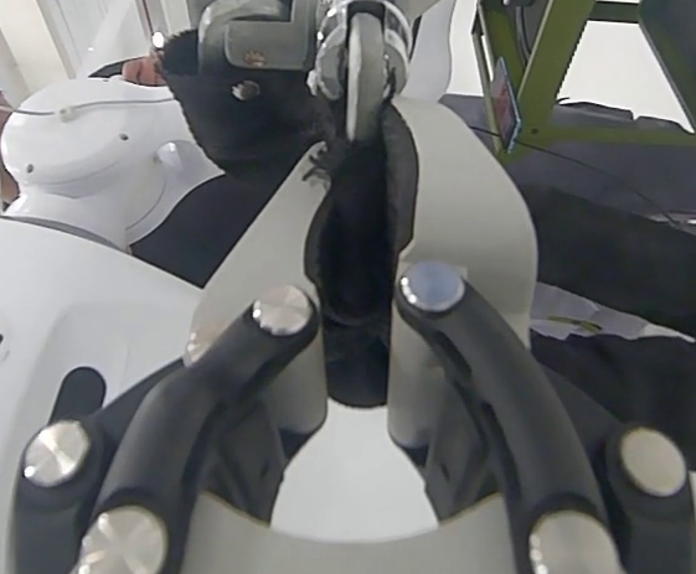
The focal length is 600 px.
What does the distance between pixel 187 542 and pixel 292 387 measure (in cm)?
2.5

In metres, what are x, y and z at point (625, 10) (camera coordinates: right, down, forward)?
(0.525, -0.508, 1.024)

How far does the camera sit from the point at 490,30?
3.156ft

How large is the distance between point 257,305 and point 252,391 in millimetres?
13

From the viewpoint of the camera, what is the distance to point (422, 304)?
0.084 metres

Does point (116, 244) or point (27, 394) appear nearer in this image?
point (27, 394)

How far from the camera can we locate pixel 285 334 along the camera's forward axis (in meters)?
0.085

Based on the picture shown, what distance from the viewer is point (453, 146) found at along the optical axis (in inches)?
4.19

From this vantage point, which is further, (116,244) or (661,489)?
(116,244)

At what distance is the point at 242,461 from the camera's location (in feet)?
0.271

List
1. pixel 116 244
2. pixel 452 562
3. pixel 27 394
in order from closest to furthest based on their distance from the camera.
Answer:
1. pixel 452 562
2. pixel 27 394
3. pixel 116 244

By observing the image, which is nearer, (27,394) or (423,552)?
(423,552)

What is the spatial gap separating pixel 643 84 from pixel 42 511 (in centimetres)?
202.9

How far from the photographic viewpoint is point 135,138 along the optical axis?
0.453 meters

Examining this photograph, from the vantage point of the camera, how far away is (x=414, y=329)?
0.281 feet

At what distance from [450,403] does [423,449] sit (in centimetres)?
1.5

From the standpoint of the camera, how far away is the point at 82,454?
0.074 meters

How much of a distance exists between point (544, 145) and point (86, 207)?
2.177 ft

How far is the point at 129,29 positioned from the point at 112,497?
21.715 ft

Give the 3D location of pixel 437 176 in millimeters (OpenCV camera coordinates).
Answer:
(16, -19, 102)

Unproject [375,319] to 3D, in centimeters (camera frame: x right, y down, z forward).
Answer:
(0.5, 0.6, 12.2)

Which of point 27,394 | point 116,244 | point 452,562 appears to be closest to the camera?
point 452,562

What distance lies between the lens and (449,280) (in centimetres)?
8.7
